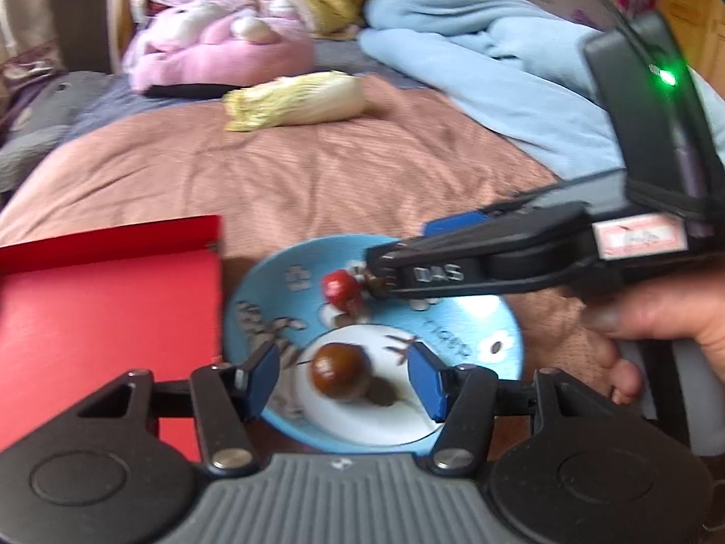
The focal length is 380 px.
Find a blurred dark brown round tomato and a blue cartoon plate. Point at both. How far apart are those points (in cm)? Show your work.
Blurred dark brown round tomato: at (340, 371), depth: about 21.3 cm
Blue cartoon plate: at (501, 352), depth: about 24.5 cm
Offset in the image plane: about 11.3 cm
Depth offset = 24.5 - 21.3 = 3.2 cm
Total distance = sqrt(offset in the image plane^2 + depth offset^2) = sqrt(11.3^2 + 3.2^2) = 11.7 cm
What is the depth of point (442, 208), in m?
0.394
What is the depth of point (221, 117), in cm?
54.0
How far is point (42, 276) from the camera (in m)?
0.273
